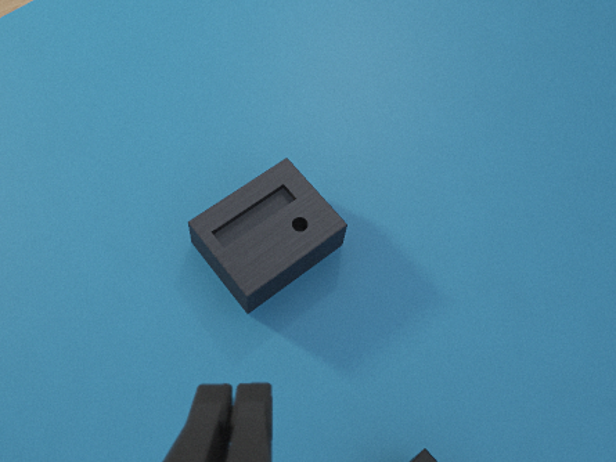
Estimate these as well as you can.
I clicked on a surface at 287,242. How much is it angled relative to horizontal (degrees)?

0 degrees

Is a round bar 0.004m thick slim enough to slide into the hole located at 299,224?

yes

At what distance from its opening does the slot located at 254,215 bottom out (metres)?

0.004m

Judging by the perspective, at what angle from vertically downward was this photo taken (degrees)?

26 degrees

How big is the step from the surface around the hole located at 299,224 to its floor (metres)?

0.012m

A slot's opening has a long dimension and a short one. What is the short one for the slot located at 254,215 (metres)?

0.011m

